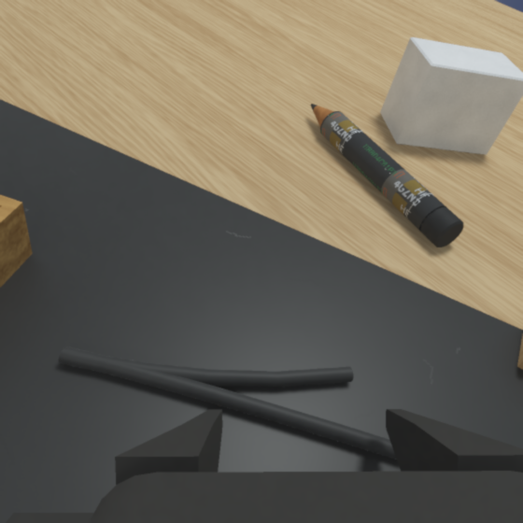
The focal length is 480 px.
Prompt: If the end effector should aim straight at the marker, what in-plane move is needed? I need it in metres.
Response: 0.054 to the right and 0.083 up

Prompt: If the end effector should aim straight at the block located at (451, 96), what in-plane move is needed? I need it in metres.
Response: 0.101 to the right and 0.135 up

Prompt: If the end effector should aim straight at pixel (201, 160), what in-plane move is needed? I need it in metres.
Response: 0.046 to the left and 0.093 up

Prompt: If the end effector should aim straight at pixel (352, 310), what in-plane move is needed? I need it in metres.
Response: 0.025 to the right and 0.024 up

